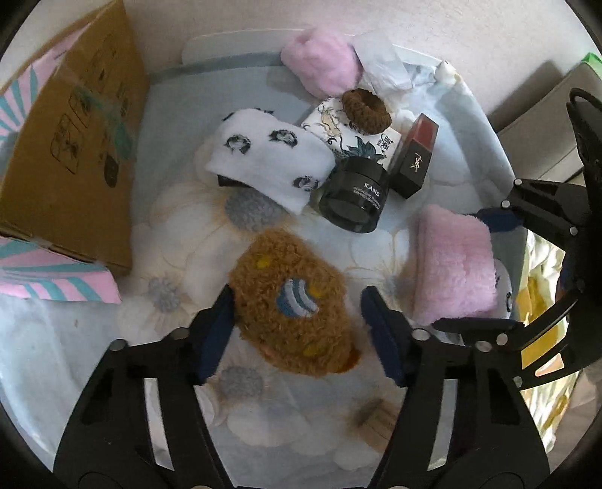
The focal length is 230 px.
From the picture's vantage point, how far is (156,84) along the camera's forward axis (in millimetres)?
158

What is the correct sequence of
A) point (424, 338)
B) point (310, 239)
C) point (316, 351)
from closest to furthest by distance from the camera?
point (424, 338)
point (316, 351)
point (310, 239)

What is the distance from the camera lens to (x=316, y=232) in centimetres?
14.6

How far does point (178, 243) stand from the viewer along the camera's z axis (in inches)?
5.16

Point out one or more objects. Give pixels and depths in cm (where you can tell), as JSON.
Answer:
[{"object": "brown fuzzy sock", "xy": [294, 308], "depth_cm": 10.4}, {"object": "cardboard box", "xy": [75, 150]}, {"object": "blue floral cloth", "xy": [180, 233], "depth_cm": 13.3}, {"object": "white panda-print sock", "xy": [267, 165], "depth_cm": 12.6}]

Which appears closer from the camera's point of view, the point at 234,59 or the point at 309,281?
the point at 309,281

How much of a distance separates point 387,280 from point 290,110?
15.1 centimetres

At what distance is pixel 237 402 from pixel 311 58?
0.776 ft

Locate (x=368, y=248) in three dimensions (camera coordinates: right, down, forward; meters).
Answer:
(0.044, 0.003, 0.143)

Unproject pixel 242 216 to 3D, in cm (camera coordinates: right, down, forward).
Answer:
(-3.7, -1.8, 14.2)

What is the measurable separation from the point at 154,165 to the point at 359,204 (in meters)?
0.15

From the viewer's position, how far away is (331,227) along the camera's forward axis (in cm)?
14.7

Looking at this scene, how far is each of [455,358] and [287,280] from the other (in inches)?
3.20

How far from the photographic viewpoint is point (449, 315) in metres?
0.12

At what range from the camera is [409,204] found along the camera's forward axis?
0.513 ft

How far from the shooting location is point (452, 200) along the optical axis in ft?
0.57

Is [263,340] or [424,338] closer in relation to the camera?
[424,338]

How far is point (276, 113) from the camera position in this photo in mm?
165
